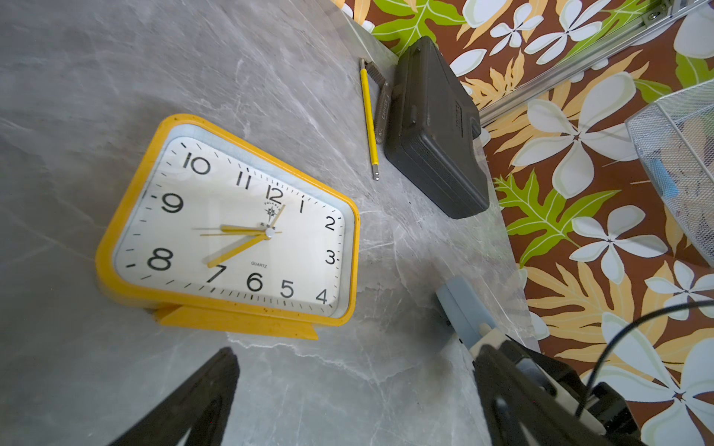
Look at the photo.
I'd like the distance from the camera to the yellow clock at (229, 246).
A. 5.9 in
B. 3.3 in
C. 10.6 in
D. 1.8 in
A
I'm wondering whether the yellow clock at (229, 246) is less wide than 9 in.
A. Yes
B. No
A
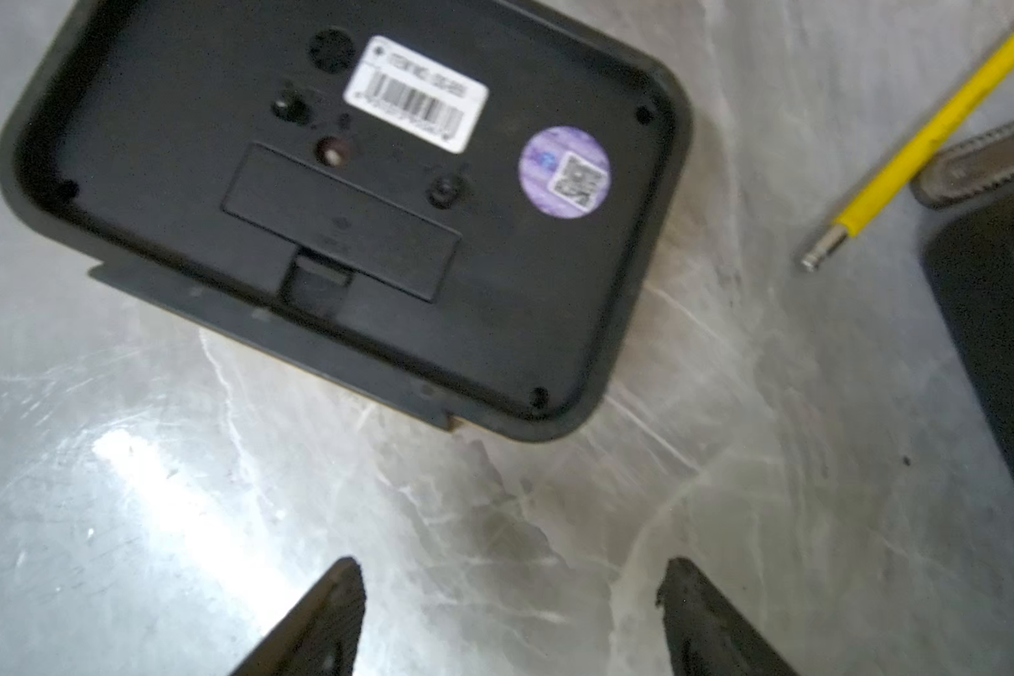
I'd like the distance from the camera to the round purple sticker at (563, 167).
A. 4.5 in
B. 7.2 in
A
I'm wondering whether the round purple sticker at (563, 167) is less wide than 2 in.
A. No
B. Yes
B
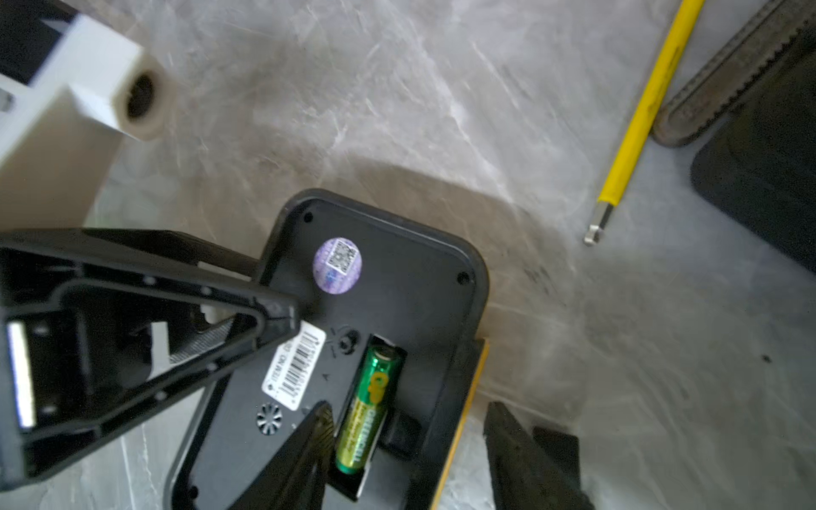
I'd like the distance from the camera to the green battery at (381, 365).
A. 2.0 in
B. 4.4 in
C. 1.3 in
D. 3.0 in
B
